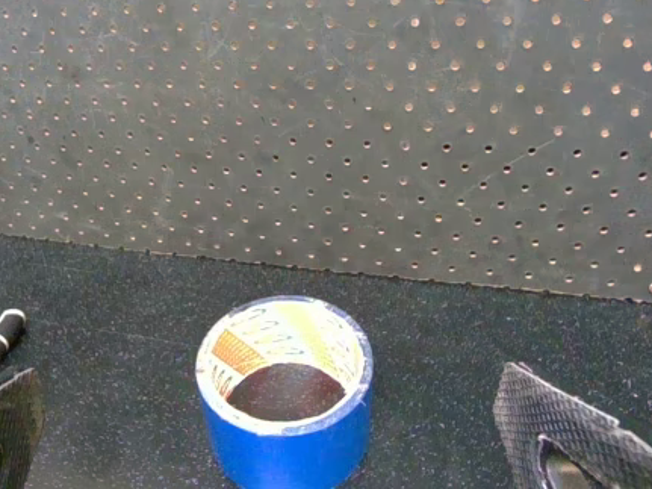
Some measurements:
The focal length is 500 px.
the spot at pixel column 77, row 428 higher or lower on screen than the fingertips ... lower
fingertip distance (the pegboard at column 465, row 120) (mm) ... 269
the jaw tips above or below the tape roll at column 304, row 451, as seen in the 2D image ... above
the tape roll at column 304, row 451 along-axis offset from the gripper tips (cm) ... 7.1
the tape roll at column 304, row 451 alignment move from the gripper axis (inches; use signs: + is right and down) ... [0.5, 4.7]
